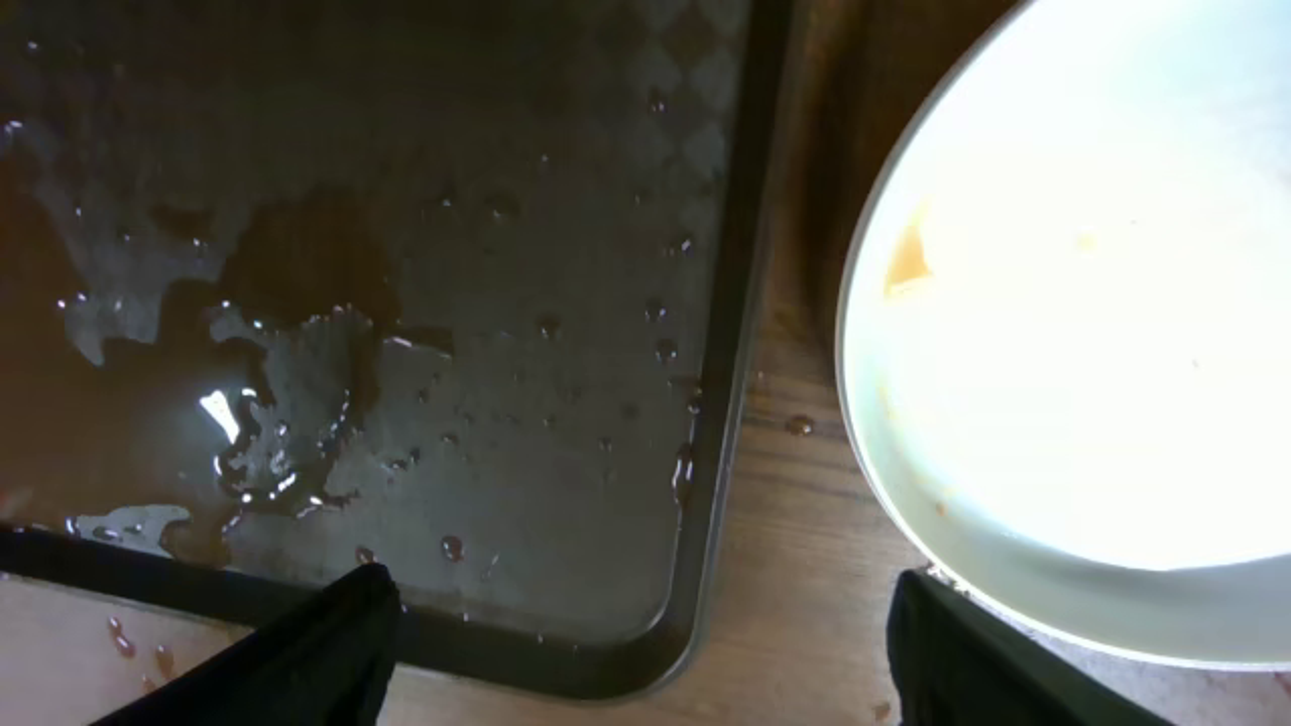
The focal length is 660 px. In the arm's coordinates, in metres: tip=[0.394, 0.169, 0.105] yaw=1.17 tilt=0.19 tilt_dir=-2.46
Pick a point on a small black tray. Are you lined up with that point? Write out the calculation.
Small black tray: at (535, 134)
Where the gripper would land: (703, 355)
Gap right in the image ≈ -0.049 m
Gap up in the image ≈ 0.063 m
Image right, in the arm's axes = (cos(yaw), sin(yaw)) = (cos(1.17), sin(1.17)) = (0.390, 0.921)
Image up, in the arm's axes = (-sin(yaw), cos(yaw)) = (-0.921, 0.390)
Move = gap right · image right + gap up · image up = -0.049 · (0.390, 0.921) + 0.063 · (-0.921, 0.390) = (-0.077, -0.021) m
Goal = tip + move = (0.394, 0.169) + (-0.077, -0.021) = (0.317, 0.148) m
Distance to move = √((-0.077)² + (-0.021)²) = 0.080 m
Lined up (within 0.02 m)? 0.080 ≥ 0.02, so no
